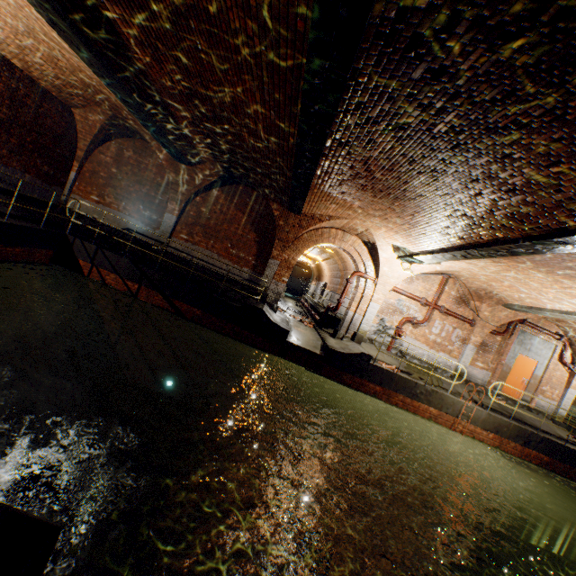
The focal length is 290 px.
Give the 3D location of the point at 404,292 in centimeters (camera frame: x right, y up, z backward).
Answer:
(535, -23, -1322)

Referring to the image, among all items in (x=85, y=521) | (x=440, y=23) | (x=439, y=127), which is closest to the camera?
(x=440, y=23)

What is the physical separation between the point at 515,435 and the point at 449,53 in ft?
45.7

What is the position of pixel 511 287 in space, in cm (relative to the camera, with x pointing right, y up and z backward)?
(826, 2, -1064)

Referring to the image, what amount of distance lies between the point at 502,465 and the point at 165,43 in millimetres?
17107

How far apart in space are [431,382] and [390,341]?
2.34 m

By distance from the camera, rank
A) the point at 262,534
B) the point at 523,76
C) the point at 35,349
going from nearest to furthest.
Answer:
the point at 523,76
the point at 262,534
the point at 35,349

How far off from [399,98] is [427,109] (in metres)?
0.46

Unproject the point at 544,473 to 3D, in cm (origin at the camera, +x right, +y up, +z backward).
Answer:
(1040, -752, -1166)

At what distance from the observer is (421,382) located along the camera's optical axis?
11812 mm

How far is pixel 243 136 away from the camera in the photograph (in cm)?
771

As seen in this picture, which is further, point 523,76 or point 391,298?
point 391,298

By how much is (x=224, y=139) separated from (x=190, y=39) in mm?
3719

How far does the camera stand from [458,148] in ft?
15.3

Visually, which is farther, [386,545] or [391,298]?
[391,298]

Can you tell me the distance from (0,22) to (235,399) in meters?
12.7

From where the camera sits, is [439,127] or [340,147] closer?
[439,127]

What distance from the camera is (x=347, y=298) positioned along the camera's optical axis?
16.0 metres

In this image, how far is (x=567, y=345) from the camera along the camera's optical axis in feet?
44.5

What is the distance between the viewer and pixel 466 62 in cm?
314

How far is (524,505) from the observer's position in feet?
38.4

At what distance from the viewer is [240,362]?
11.1 metres

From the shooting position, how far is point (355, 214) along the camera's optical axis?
10.3 metres
